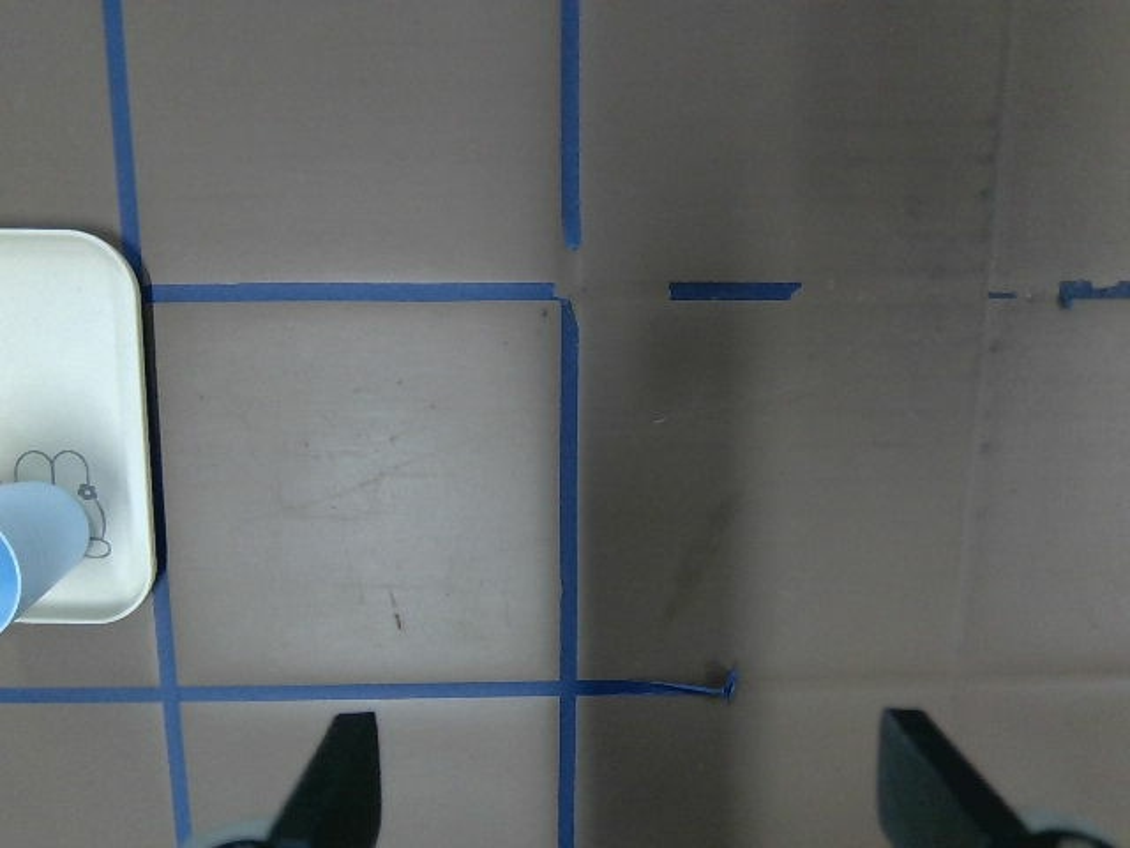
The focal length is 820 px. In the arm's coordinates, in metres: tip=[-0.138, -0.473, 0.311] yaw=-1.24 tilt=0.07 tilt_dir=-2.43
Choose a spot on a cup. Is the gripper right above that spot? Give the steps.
Cup: pixel (45, 529)
Going straight down, the gripper lands at: (576, 433)
Error right in the picture ≈ -0.281 m
Error up in the picture ≈ -0.039 m
Picture right, in the arm's axes = (cos(yaw), sin(yaw)) = (cos(-1.24), sin(-1.24)) = (0.325, -0.946)
Picture up, in the arm's axes = (-sin(yaw), cos(yaw)) = (0.946, 0.325)
Move = error right · picture right + error up · picture up = -0.281 · (0.325, -0.946) + (-0.039) · (0.946, 0.325) = (-0.128, 0.253) m
Target = tip + move = (-0.138, -0.473) + (-0.128, 0.253) = (-0.266, -0.220) m
Distance to move = √((-0.128)² + 0.253²) = 0.284 m
Lined up (within 0.02 m)? 0.284 ≥ 0.02, so no
